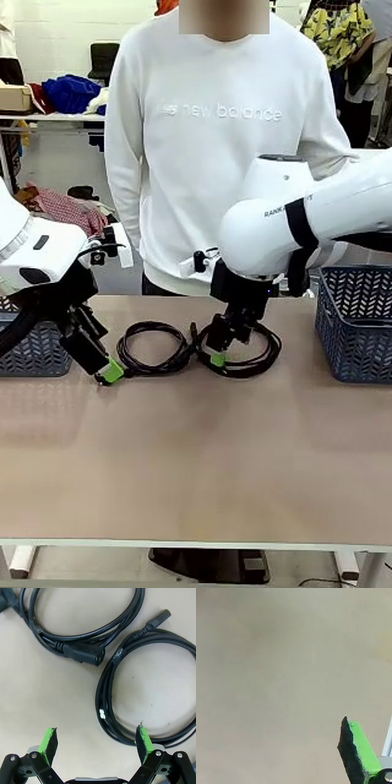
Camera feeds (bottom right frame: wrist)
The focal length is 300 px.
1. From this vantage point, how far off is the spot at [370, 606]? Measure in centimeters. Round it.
That's 34 centimeters.
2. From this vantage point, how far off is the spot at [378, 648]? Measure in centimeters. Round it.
That's 34 centimeters.
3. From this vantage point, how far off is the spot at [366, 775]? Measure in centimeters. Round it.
That's 11 centimeters.
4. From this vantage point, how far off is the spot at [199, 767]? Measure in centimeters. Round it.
That's 32 centimeters.
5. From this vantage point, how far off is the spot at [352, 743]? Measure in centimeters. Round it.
That's 13 centimeters.
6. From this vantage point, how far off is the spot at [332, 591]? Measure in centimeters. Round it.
That's 34 centimeters.
